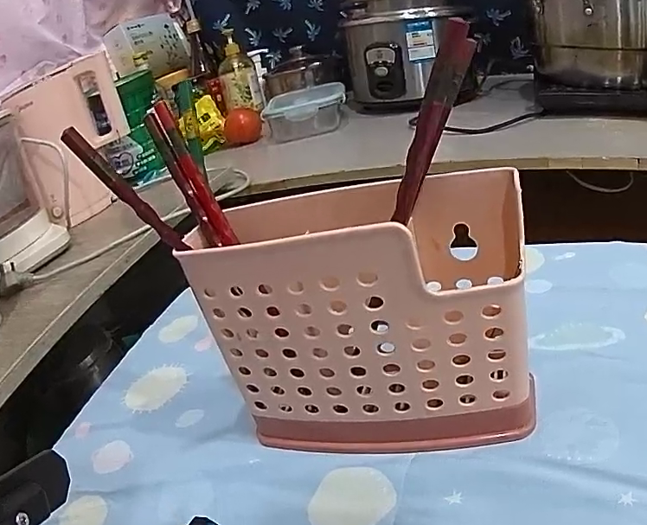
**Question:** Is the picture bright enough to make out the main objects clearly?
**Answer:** Yes, it's adequately lit

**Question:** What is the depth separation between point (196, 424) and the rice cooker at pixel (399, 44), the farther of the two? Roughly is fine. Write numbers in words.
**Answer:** twenty inches

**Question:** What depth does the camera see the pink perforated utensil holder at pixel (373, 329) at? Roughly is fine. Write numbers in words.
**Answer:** eleven inches

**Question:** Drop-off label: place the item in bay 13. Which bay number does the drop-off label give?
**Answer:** Bay 13

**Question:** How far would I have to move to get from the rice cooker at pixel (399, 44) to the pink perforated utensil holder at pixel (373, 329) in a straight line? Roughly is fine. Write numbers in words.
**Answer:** thirty inches

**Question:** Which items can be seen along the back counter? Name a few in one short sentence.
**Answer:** The back counter holds a rice cooker, a large metal pot, a clear lidded container, a round red item and some bottles.

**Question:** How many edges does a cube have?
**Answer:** 12 edges

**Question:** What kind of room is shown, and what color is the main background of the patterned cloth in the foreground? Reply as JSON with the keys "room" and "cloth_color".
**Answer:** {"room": "kitchen", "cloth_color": "light blue"}

